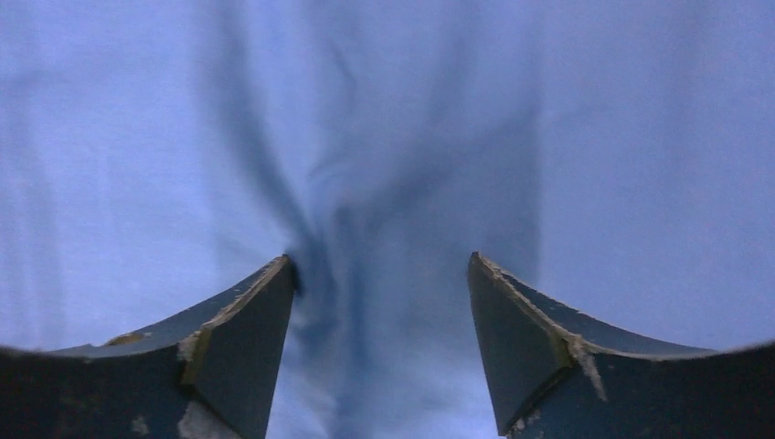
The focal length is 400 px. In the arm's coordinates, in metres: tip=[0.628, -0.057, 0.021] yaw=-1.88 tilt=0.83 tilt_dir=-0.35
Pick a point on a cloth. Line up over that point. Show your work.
Cloth: at (377, 137)
Spot straight below the gripper: (380, 263)
Offset right in the image: about -0.001 m
Offset up in the image: about 0.048 m
Image right, in the arm's axes = (cos(yaw), sin(yaw)) = (cos(-1.88), sin(-1.88)) = (-0.304, -0.953)
Image up, in the arm's axes = (-sin(yaw), cos(yaw)) = (0.953, -0.304)
Move = offset right * image right + offset up * image up = -0.001 * (-0.304, -0.953) + 0.048 * (0.953, -0.304) = (0.046, -0.014) m
Target = tip + move = (0.628, -0.057) + (0.046, -0.014) = (0.674, -0.071) m
Length of the move = sqrt(0.046^2 + (-0.014)^2) = 0.048 m
Lined up already (within 0.02 m)? 0.048 >= 0.02, so no
